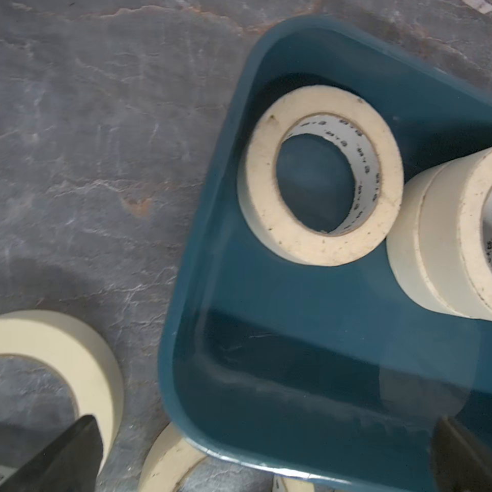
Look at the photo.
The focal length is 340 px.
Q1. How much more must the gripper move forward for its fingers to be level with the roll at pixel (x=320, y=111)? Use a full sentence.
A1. For the fingertips to be even with the roll at pixel (x=320, y=111), the arm must advance 0.18 meters.

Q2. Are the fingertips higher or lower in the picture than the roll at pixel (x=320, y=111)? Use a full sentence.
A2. The fingertips are lower in the picture.

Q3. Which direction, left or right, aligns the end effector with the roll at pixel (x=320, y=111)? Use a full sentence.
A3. Aligning the TCP with the roll at pixel (x=320, y=111) requires a shift to the right.

